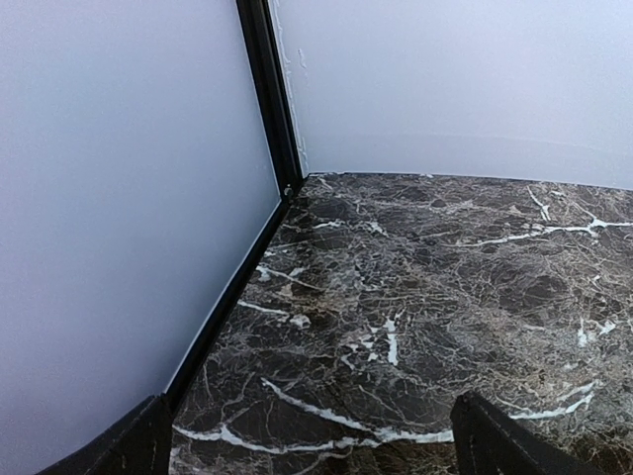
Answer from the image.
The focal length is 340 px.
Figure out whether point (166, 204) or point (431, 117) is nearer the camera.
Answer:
point (166, 204)
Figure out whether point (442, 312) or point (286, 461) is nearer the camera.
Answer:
point (286, 461)
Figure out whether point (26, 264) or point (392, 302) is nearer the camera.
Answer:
point (26, 264)
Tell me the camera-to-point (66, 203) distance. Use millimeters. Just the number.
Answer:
178
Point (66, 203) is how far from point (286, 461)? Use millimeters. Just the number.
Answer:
208
